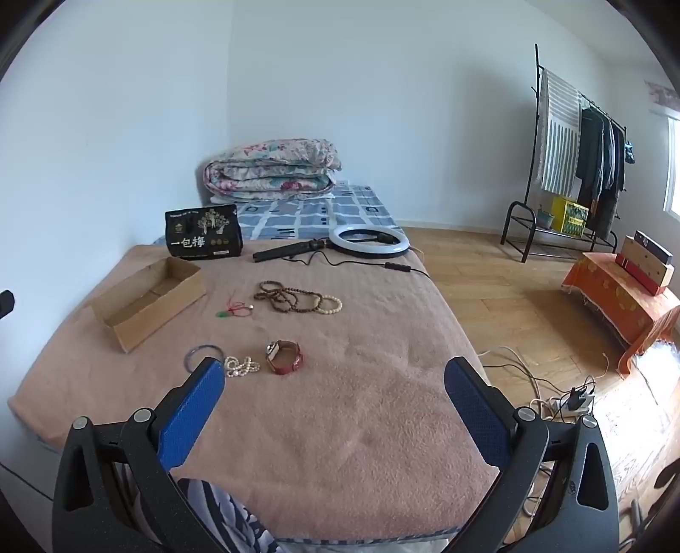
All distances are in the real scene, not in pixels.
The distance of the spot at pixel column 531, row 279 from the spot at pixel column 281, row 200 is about 1.55 m.
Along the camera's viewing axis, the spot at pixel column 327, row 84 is 1.37 m out.
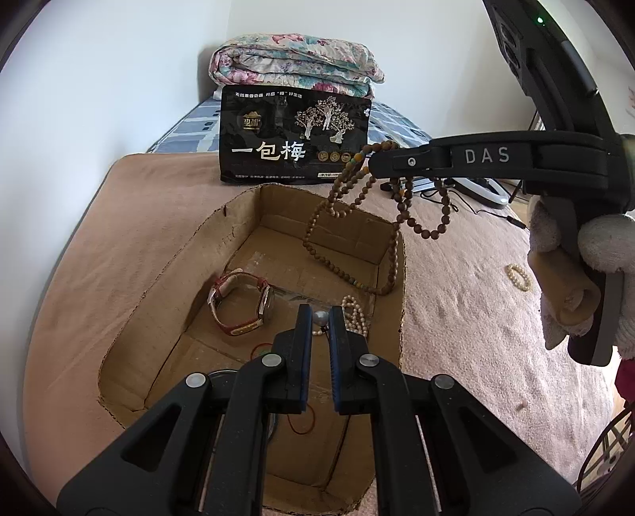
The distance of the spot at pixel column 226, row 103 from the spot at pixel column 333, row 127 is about 0.17 m.
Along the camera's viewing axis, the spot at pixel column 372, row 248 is 0.27 m out.
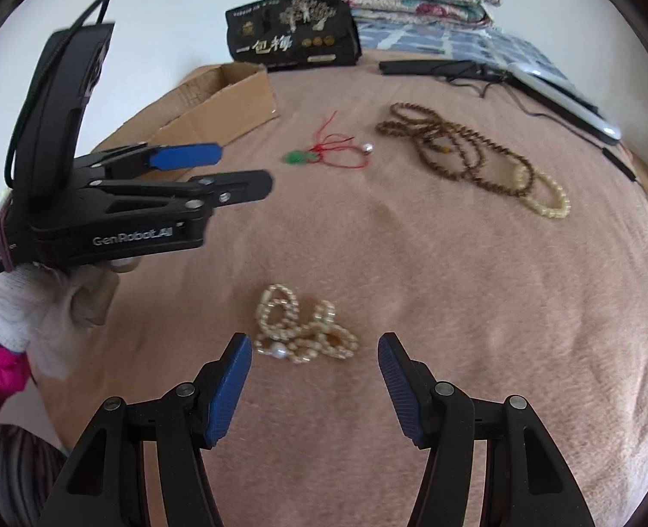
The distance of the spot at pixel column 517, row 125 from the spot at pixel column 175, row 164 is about 0.35 m.
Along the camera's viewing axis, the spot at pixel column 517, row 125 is 0.21 m out.
